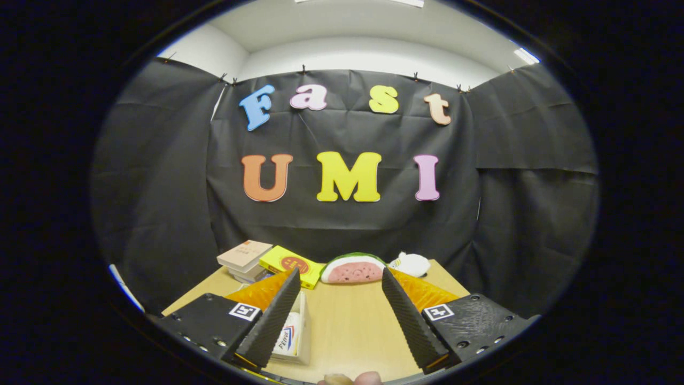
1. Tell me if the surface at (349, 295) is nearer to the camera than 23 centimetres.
no
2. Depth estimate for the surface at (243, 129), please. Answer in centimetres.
91.0 centimetres
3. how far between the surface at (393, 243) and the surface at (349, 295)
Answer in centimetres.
50.4 centimetres
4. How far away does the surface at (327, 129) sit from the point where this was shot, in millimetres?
932 millimetres
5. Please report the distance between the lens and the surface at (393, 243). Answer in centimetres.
98.2 centimetres
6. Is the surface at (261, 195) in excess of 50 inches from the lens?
no
